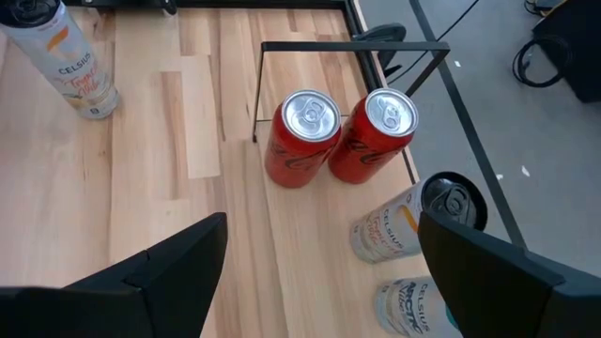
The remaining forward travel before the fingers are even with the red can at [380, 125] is 18.5 cm.
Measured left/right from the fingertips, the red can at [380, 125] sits 6.6 cm to the right.
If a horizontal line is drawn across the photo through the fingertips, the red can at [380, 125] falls above it.
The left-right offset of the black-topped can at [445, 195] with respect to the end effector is 10.2 cm to the right.
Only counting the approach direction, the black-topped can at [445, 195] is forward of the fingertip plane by 11.5 cm.
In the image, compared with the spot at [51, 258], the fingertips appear higher.
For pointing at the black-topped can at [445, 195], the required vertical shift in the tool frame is down.
